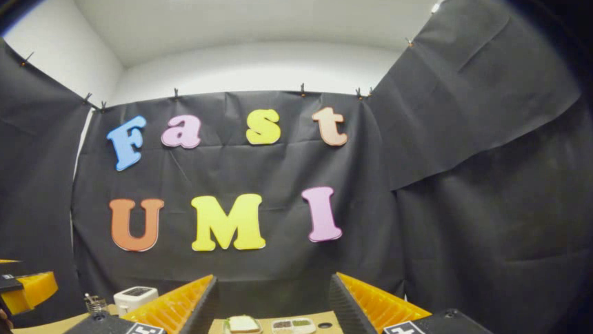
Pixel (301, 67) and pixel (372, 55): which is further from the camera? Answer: pixel (372, 55)
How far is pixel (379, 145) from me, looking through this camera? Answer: 1.28 m
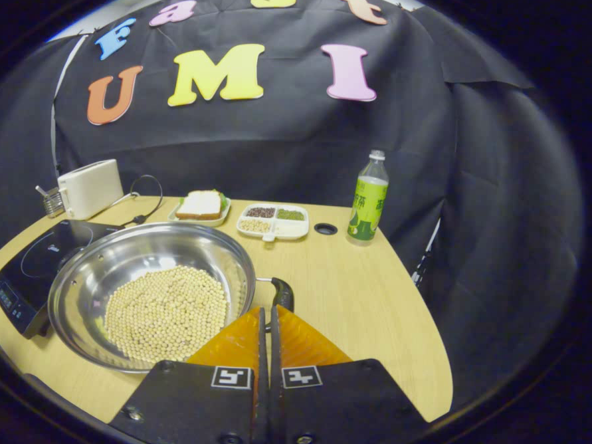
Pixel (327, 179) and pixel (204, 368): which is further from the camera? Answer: pixel (327, 179)
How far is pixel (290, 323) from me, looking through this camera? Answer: 0.12 m
